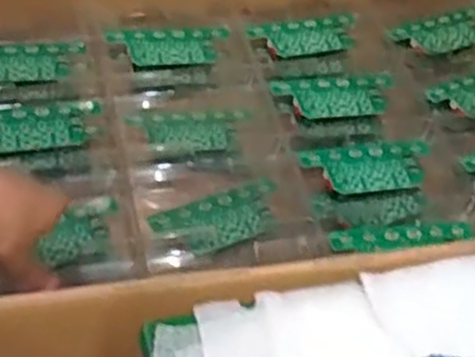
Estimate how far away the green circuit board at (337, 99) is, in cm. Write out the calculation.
Edges: (270, 91), (390, 83)
Actual size ≈ 12.6 cm
Size in pixels = √((390 − 270)² + (91 − 83)²) = 120 px
Focal length ≈ 750 px
Depth = focal length × actual size ÷ size in pixels = 750 × 12.6 ÷ 120 = 78.8 cm
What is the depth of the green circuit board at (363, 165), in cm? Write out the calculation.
Edges: (300, 164), (429, 150)
Actual size ≈ 12.5 cm
Size in pixels = √((429 − 300)² + (164 − 150)²) = 130 px
Depth = focal length × actual size ÷ size in pixels = 750 × 12.5 ÷ 130 = 72.1 cm
